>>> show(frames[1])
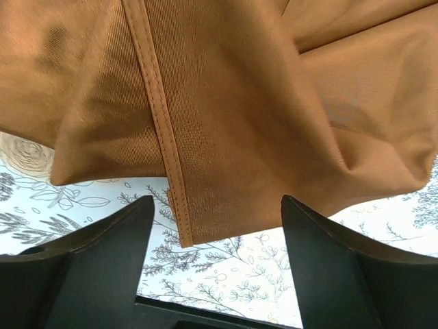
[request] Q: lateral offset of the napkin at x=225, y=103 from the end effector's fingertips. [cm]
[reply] 0.4 centimeters to the right.
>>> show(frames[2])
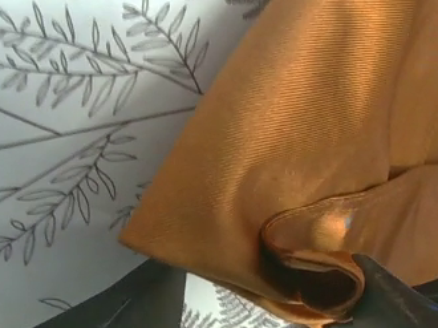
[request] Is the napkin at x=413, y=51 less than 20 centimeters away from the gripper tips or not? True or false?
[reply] True.
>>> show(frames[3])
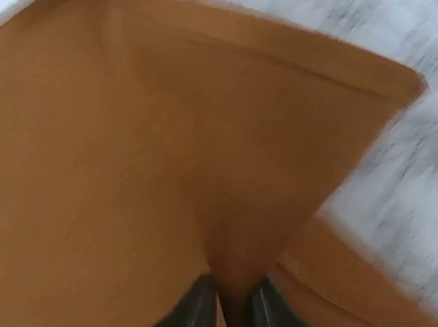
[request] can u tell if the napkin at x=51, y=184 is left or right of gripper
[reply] Left.
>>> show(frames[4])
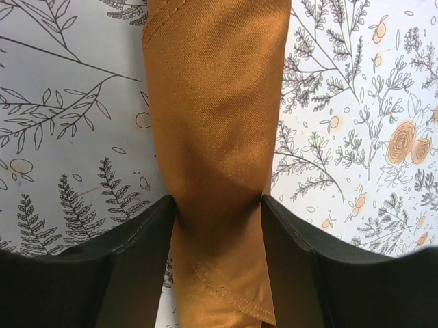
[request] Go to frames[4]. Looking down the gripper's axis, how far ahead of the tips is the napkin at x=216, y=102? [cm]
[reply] 1.0 centimeters.
